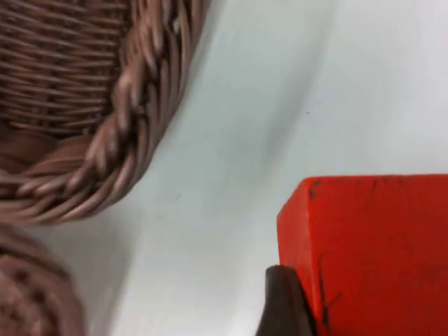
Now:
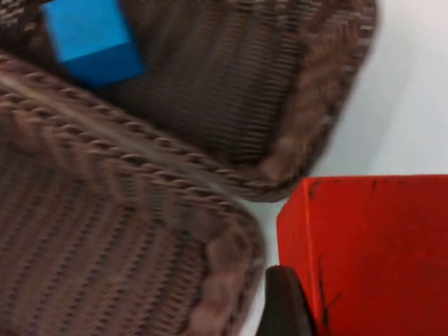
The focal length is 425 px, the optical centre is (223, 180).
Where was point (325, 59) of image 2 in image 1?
out of view
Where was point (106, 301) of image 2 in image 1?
out of view
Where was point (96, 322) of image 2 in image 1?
out of view
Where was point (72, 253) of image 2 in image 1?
out of view
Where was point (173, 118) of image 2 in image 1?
out of view
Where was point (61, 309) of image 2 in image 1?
out of view
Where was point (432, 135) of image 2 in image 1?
[390, 29]
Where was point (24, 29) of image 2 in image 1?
out of view
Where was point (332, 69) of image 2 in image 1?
out of view
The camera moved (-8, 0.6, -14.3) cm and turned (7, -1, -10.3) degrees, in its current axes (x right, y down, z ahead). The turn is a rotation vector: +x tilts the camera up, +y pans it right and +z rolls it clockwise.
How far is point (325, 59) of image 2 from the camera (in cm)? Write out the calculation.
Match in image 1: out of view, so can't triangulate
Estimated depth ≈ 32.5 cm
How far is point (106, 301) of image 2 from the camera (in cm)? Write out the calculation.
Match in image 1: out of view, so can't triangulate
Estimated depth ≈ 31.0 cm
